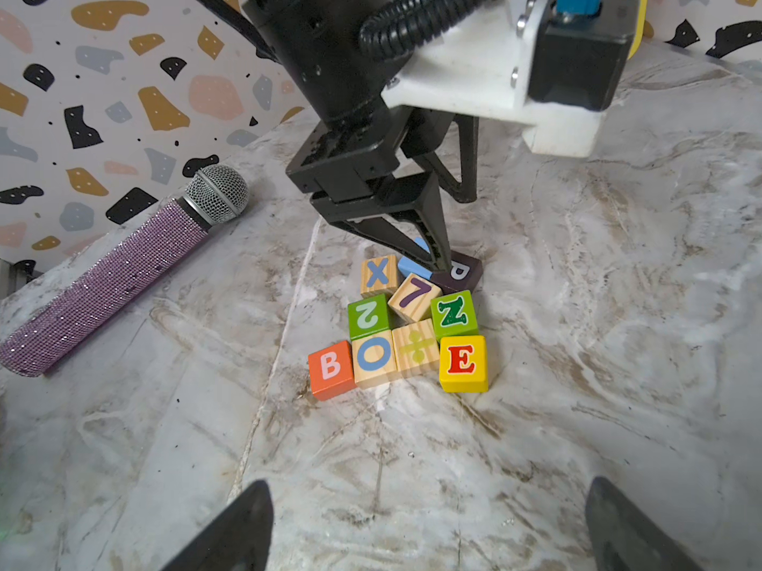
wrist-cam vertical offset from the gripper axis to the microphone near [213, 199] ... up by 0.4 inches
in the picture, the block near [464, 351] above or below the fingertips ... above
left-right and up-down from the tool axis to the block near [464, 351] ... right by 0.8 inches, down by 1.7 inches
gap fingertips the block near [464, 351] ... 5.3 inches
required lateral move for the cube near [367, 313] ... left
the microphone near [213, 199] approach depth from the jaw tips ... 10.9 inches
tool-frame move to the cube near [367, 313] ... left by 1.8 inches, down by 1.7 inches, forward by 6.5 inches
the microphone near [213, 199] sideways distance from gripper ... left by 8.2 inches
